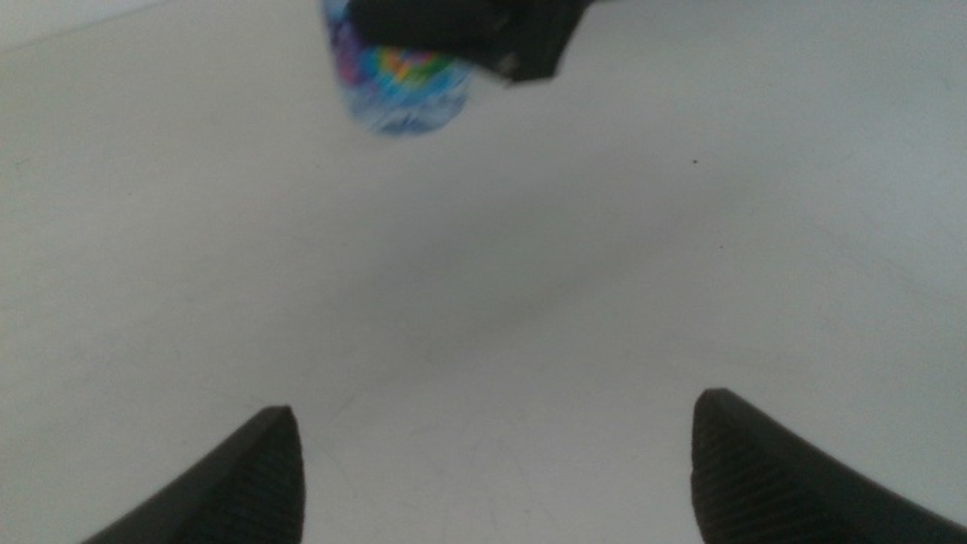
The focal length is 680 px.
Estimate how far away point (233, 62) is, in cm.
51.7
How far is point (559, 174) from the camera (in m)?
0.44
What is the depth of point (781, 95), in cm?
48.9
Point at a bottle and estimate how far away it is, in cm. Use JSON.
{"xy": [404, 85], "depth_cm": 30.5}
